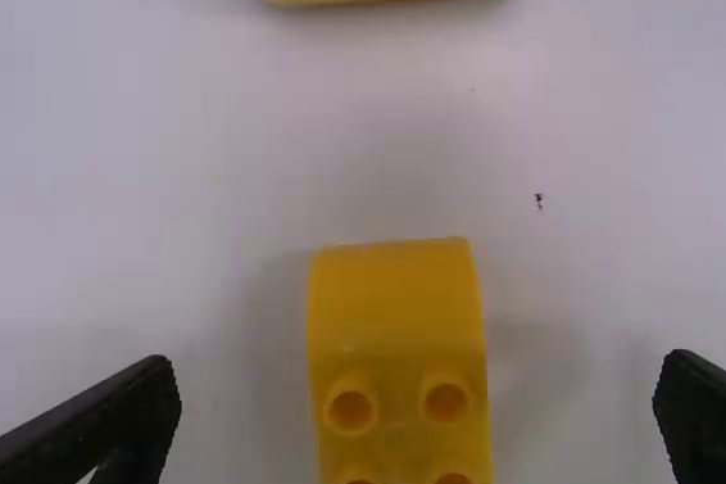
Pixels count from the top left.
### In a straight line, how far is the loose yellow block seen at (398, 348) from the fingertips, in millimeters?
15

